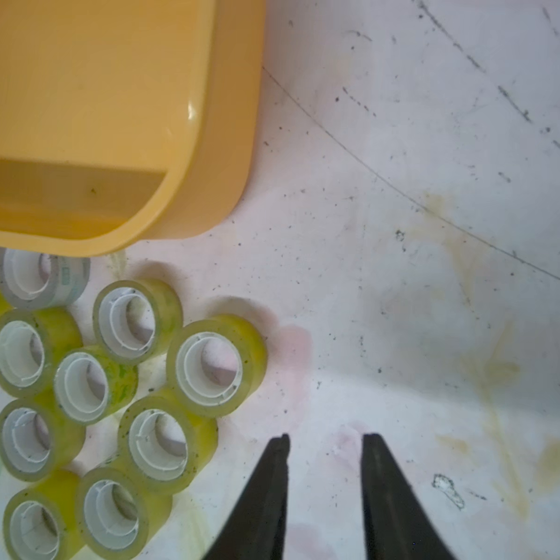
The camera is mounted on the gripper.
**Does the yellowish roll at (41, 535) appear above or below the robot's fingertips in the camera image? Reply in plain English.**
In the camera image, the yellowish roll at (41, 535) is below the robot's fingertips.

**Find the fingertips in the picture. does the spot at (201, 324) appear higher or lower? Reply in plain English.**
The spot at (201, 324) is higher in the picture.

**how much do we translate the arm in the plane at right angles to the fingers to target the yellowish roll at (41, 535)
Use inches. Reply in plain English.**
Needs 6.8 inches to the left and 5.1 inches down to point at the yellowish roll at (41, 535).

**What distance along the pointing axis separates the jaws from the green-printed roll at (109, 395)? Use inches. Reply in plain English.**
The green-printed roll at (109, 395): 2.4 inches.

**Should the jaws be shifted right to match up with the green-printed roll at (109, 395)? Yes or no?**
no

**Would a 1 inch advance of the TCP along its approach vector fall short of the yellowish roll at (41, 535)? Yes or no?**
yes

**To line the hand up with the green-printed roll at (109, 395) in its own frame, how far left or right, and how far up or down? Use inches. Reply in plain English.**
To center the green-printed roll at (109, 395) on the tool axis, the gripper moves 4.5 inches to the left and 1.6 inches down.

